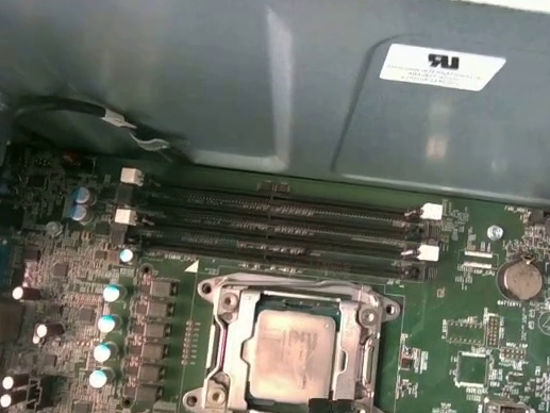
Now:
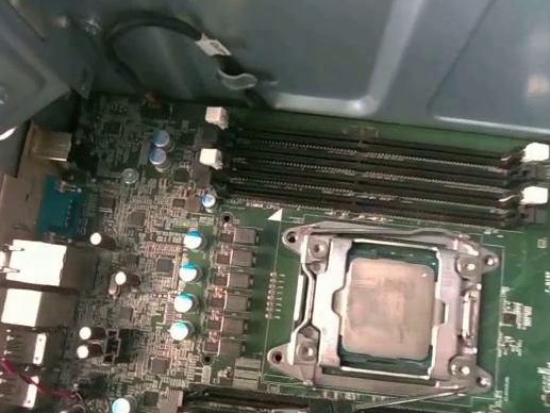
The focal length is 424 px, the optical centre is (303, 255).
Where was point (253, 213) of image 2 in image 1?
[171, 265]
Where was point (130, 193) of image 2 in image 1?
[54, 245]
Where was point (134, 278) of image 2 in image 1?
[58, 327]
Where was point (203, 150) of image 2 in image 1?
[118, 210]
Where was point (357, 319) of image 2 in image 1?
[264, 367]
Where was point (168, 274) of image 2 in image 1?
[91, 322]
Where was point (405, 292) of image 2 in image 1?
[309, 341]
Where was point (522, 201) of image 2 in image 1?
[419, 257]
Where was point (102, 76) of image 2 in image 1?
[22, 136]
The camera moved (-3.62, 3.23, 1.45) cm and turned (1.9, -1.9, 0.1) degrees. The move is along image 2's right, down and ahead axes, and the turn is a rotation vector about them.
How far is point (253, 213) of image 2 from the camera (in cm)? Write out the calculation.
In image 1: (171, 265)
Lens distortion: small
Without the rotation = (171, 265) rotated by (-1.9, 1.9, -0.1) degrees = (186, 279)
Disparity in x = 186 − 253 = -67 px
Pixels from centre = 186 − 303 = -117 px
Depth = (focal length × move right − pixels from centre × move ahead) ÷ disparity = (424 × (-3.62) − (-117) × 1.45) ÷ (-67) = (-1534.88 − (-169.65)) ÷ (-67) = -1365.23 ÷ (-67) = 20.4 cm
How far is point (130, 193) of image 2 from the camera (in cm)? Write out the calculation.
In image 1: (54, 245)
Lens distortion: small
Without the rotation = (54, 245) rotated by (-1.9, 1.9, -0.1) degrees = (73, 260)
Disparity in y = 260 − 193 = 67 px
Pixels from centre = 260 − 255 = 5 px
Depth = (focal length × move down − pixels from centre × move ahead) ÷ disparity = (424 × 3.23 − 5 × 1.45) ÷ 67 = (1369.52 − 7.25) ÷ 67 = 1362.27 ÷ 67 = 20.3 cm
